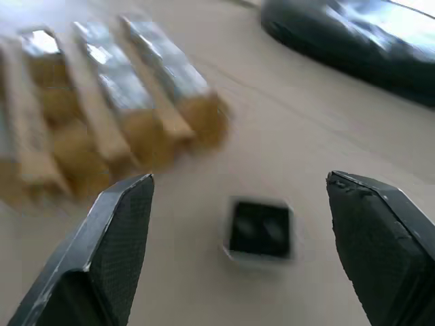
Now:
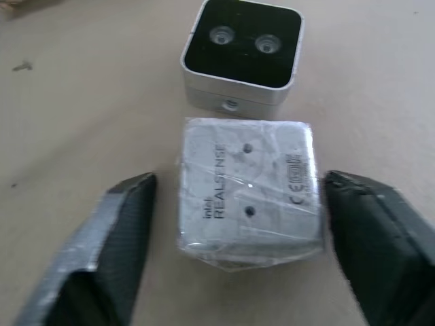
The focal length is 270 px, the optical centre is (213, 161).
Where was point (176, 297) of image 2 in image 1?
out of view
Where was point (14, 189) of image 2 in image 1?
out of view
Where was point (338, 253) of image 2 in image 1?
on the gripper
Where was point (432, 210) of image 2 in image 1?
out of view
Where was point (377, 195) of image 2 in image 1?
on the gripper
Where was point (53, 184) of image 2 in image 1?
out of view
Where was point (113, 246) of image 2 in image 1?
on the gripper
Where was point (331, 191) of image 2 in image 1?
on the gripper
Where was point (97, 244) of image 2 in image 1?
on the gripper
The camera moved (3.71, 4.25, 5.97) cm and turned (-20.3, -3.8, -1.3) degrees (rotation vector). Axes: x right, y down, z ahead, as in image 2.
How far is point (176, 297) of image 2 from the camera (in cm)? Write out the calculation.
Same point in image 1: out of view, so can't triangulate
Depth ≈ 8.1 cm
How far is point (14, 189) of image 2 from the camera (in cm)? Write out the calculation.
Same point in image 1: out of view, so can't triangulate
Depth ≈ 9.8 cm
